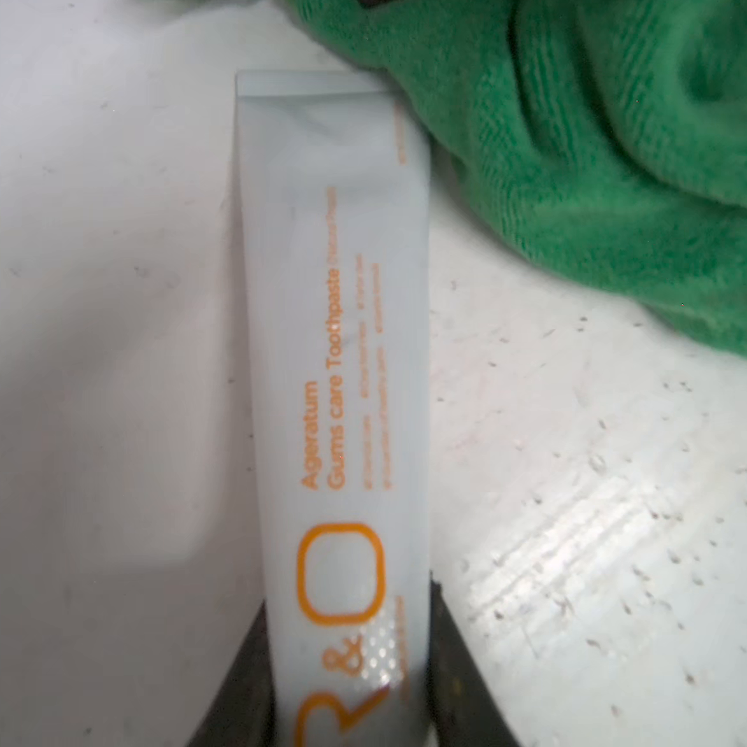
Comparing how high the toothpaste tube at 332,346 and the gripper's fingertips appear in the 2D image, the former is higher.
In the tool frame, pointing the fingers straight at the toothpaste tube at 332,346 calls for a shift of 3 mm left and 52 mm up.
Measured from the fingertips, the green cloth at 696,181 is 101 mm away.
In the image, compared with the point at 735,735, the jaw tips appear higher.
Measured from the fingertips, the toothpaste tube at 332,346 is 54 mm away.
